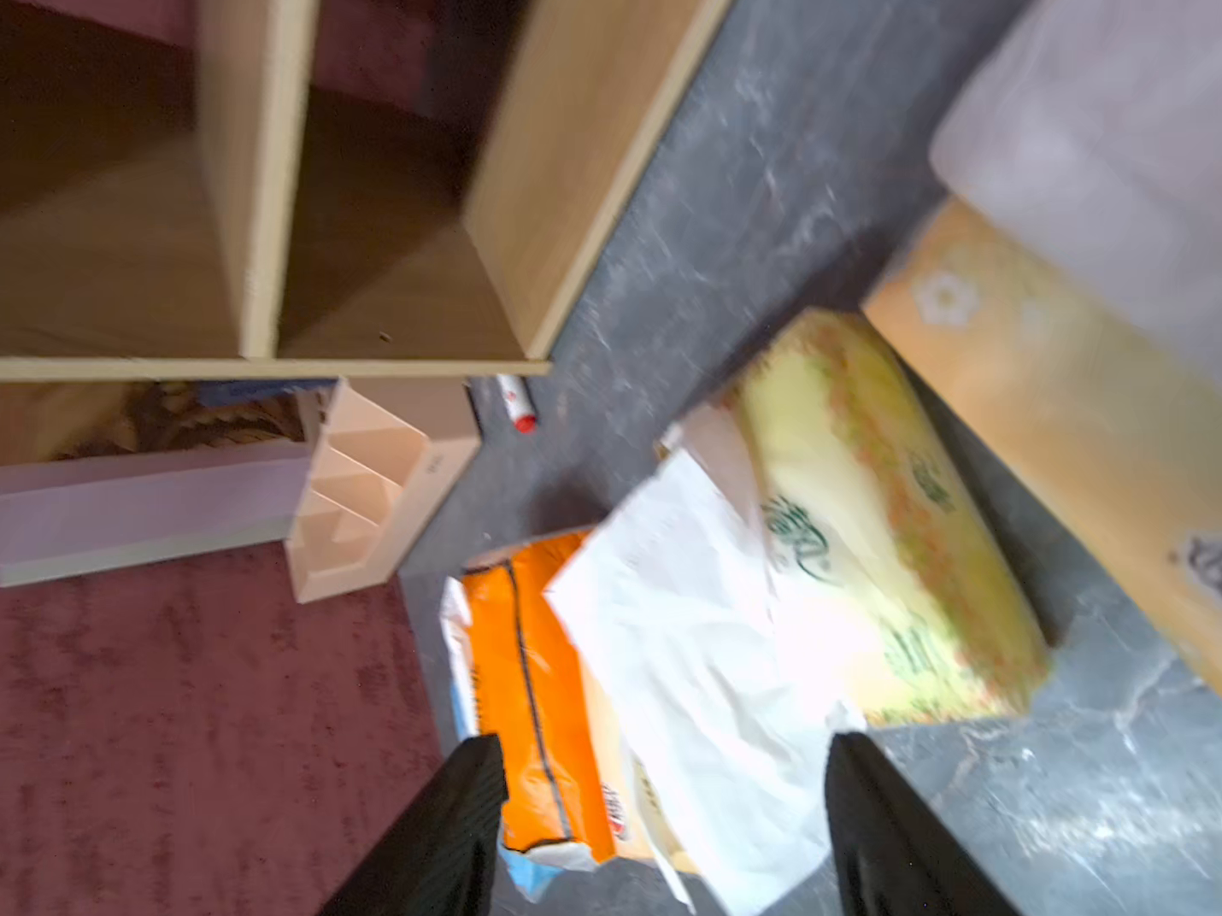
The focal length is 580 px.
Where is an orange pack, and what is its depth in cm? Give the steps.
Pixel: (526, 661)
Edges: (476, 708), (583, 698)
Apparent size = √((583 - 476)² + (708 - 698)²) = 107 px
Physical size ≈ 5.8 cm
Depth = focal length · physical size / apparent size = 580 · 5.8 / 107 = 31.4 cm
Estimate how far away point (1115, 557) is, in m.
0.130
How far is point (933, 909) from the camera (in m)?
0.061
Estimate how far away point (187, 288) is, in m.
0.280
